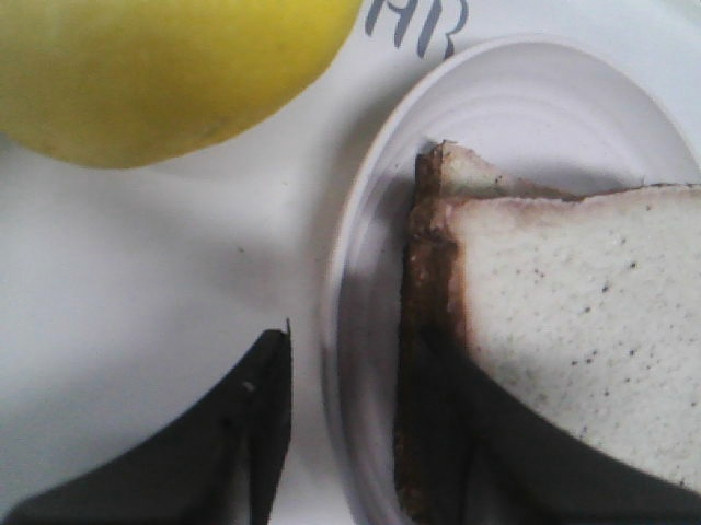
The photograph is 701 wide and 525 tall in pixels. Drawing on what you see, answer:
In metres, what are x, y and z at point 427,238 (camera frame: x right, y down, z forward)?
(0.019, 0.000, 0.133)

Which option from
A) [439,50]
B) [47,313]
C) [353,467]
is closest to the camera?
[47,313]

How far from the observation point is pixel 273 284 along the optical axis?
149 millimetres

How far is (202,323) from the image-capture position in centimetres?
13.7

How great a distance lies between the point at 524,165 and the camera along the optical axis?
0.201 meters

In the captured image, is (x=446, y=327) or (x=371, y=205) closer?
(x=446, y=327)

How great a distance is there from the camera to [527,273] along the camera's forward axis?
13.2cm

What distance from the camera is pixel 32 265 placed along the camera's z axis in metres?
0.118

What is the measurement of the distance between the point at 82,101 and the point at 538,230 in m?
0.103

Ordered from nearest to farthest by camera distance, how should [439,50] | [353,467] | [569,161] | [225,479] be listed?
[225,479] < [353,467] < [439,50] < [569,161]

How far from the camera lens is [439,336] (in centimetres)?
11.4

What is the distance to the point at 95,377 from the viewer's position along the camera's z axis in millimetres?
123

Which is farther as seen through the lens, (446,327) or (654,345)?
(654,345)

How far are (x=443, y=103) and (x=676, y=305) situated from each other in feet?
0.303

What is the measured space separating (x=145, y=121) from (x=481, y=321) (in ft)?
0.276

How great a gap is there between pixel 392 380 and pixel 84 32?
0.392ft

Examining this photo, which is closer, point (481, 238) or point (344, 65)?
point (481, 238)

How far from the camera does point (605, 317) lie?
0.469 ft

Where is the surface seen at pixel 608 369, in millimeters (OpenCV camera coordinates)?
(68, 35, 143)

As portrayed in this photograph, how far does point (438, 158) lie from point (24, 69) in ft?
0.350

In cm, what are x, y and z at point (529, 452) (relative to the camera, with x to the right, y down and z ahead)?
(2.3, 2.8, 7.1)

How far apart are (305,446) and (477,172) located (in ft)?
0.308

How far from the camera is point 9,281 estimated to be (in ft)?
0.379
